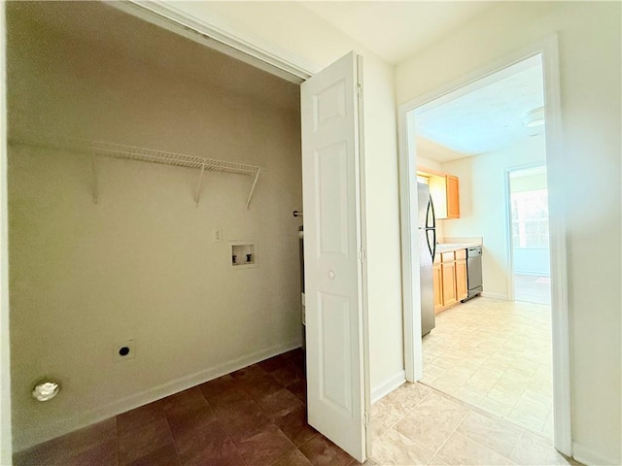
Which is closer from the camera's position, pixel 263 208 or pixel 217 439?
pixel 217 439

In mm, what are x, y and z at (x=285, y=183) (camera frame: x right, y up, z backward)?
(-276, 526, -2574)

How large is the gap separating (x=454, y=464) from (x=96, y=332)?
2253mm

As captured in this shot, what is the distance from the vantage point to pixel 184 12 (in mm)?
1036

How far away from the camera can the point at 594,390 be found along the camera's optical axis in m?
1.18

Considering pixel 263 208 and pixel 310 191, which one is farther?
pixel 263 208

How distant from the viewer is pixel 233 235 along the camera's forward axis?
87.2 inches

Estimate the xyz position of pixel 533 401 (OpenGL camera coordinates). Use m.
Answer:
(1.54, -1.17, -1.66)

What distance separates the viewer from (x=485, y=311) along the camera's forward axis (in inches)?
141

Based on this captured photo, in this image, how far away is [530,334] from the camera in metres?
2.71

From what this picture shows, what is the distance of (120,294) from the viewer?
1700mm

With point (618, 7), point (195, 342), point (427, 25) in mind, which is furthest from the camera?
point (195, 342)

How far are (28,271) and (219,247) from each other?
112 cm

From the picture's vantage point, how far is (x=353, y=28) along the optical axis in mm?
1587

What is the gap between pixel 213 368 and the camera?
204 cm

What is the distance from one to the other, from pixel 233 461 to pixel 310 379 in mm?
551

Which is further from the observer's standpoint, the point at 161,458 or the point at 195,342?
the point at 195,342

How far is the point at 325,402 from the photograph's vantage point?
140cm

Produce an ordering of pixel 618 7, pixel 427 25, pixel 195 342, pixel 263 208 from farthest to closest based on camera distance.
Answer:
pixel 263 208, pixel 195 342, pixel 427 25, pixel 618 7

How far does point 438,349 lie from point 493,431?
109cm

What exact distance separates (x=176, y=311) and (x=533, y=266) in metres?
7.99

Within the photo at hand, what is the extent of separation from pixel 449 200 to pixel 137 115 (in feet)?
15.0

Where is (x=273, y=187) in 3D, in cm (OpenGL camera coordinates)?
(-39, 47, -248)
